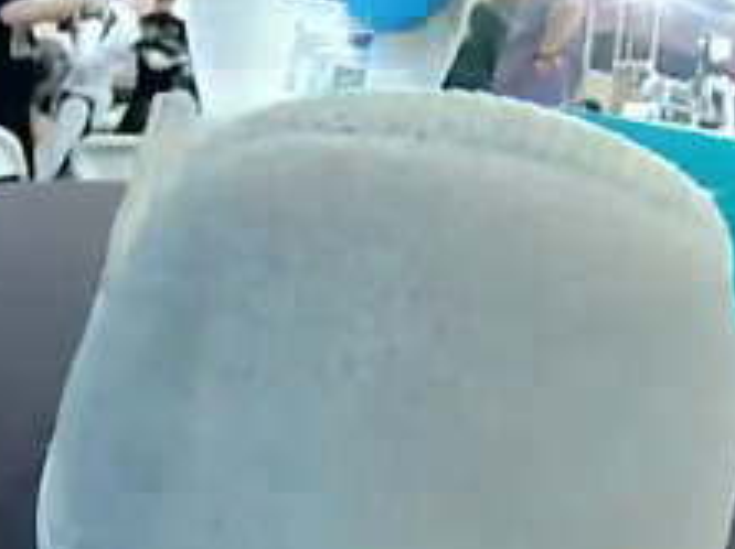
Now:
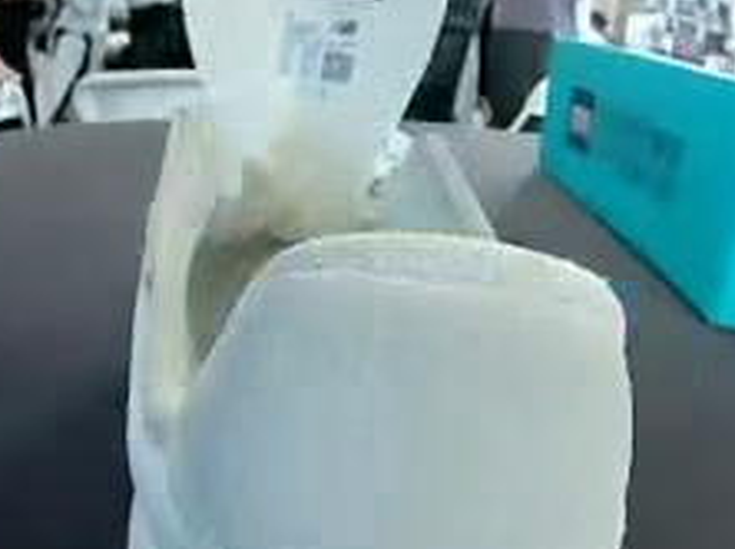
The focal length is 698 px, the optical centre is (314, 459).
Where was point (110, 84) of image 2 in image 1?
[110, 146]
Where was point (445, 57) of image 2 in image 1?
hidden
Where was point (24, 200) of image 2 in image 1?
[16, 247]
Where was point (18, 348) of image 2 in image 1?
out of view
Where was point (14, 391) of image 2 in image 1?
out of view
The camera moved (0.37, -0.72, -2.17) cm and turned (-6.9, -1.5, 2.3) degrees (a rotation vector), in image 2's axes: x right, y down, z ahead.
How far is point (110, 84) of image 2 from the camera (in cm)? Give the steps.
Match in image 1: (110, 146)
Lens distortion: too large to triangulate
Estimated depth ≈ 121.6 cm
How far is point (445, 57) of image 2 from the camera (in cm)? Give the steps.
Match in image 1: hidden, so can't triangulate
Estimated depth ≈ 182.7 cm
